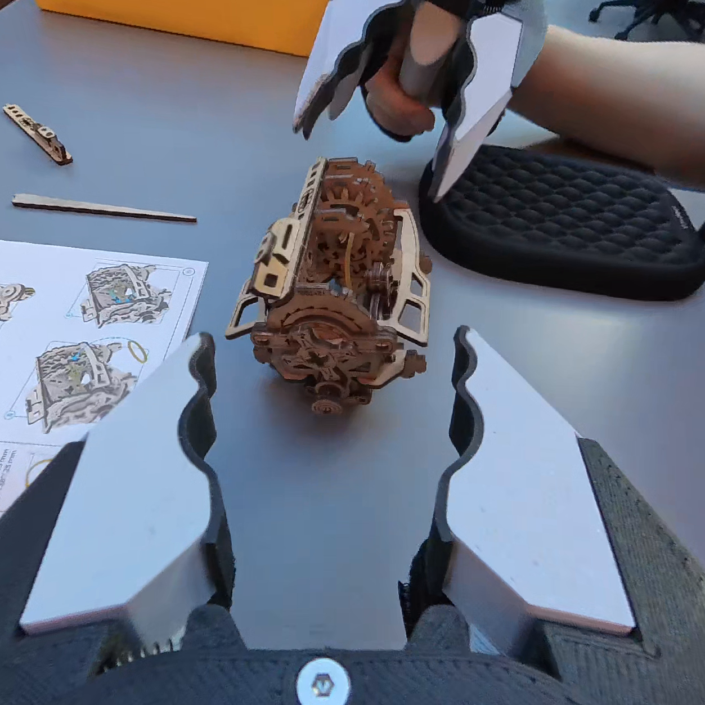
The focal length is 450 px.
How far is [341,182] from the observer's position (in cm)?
18.8

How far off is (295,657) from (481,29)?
0.883ft

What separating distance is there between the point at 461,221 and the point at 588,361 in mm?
108

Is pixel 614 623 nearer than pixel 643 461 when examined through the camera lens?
Yes

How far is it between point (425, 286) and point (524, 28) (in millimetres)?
156

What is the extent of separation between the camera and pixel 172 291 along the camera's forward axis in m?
0.237

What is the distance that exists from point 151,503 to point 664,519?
8.42 inches

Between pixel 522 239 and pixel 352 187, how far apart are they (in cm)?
13.3

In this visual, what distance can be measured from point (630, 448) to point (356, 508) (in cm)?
13.6

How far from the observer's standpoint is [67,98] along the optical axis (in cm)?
33.9

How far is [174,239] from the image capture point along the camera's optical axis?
0.261 meters

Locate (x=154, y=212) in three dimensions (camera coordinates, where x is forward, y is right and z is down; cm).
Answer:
(26.9, -11.8, -8.3)

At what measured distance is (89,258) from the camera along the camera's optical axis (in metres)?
0.244

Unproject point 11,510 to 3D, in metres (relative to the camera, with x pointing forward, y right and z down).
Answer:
(0.073, -0.057, 0.026)

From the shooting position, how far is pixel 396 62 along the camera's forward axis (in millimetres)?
280

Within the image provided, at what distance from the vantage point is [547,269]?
0.896 feet

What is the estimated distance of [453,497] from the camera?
77 millimetres

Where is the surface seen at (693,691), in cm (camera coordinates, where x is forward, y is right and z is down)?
(5.3, 4.0, 4.0)

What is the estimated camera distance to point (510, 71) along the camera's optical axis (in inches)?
8.87
